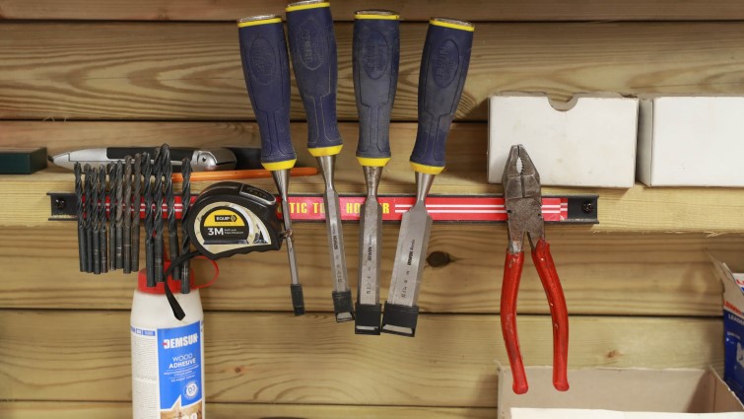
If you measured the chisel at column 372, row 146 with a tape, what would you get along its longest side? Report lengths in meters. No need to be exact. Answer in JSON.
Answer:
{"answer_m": 0.26}
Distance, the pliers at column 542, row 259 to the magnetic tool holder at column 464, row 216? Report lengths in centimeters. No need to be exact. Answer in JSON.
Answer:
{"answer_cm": 7}
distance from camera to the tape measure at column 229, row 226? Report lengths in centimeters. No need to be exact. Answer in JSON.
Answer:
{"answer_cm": 101}
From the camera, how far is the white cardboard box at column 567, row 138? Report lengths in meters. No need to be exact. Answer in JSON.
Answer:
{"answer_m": 1.01}
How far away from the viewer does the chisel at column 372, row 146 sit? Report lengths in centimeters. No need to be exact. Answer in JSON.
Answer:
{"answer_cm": 100}
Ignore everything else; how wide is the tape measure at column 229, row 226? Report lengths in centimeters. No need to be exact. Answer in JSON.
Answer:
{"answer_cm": 6}
